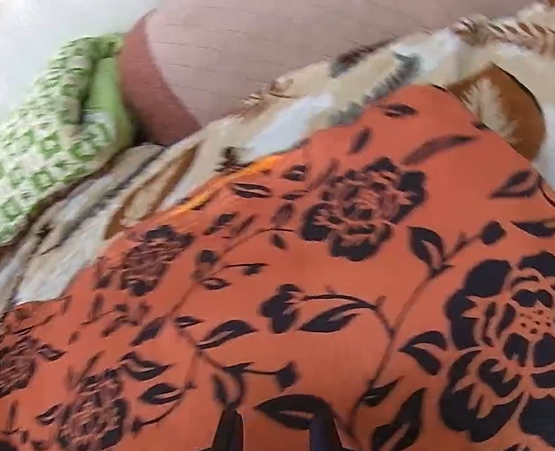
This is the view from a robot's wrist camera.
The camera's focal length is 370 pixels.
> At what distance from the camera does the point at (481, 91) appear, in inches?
11.0 in.
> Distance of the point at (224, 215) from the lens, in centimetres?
Approximately 28.3 cm.
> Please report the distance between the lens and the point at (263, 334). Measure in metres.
That's 0.177 m.
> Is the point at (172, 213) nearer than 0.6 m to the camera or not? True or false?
True
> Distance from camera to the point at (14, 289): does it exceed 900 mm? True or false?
False
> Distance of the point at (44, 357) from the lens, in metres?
It's about 0.271 m away.
